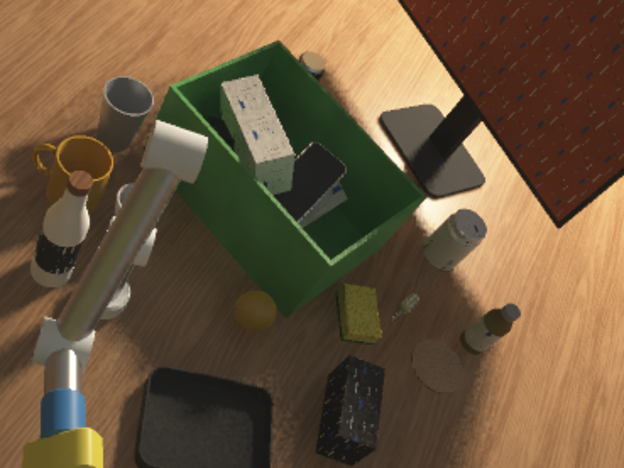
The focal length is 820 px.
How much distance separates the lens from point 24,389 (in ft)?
3.596

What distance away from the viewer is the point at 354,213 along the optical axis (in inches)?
59.28

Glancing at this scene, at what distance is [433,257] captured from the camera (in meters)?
1.534

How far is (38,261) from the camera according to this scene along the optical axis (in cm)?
115.6

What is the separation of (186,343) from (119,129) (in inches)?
14.53

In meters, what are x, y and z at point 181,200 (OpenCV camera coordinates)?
(-0.221, -0.057, 1.387)

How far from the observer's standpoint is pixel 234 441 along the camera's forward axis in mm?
1184

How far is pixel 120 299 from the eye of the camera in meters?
1.194

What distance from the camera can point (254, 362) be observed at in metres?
1.275

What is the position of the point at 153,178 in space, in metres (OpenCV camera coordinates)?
(-0.174, -0.061, 0.894)

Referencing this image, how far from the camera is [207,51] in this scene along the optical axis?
1613 millimetres

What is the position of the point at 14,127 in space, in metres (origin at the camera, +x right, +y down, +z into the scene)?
(-0.486, -0.174, 1.323)

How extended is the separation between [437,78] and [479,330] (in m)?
0.679

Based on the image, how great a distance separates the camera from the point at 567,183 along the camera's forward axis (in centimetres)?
148.8
